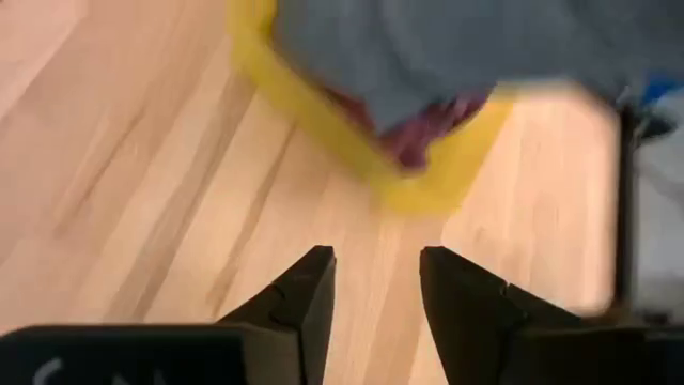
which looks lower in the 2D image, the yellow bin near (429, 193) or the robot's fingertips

the robot's fingertips

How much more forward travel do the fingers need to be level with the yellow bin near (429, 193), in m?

0.185m

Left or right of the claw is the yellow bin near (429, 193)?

right

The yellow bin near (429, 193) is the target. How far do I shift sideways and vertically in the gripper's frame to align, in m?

right 0.063m / down 0.049m

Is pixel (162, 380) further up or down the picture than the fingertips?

down

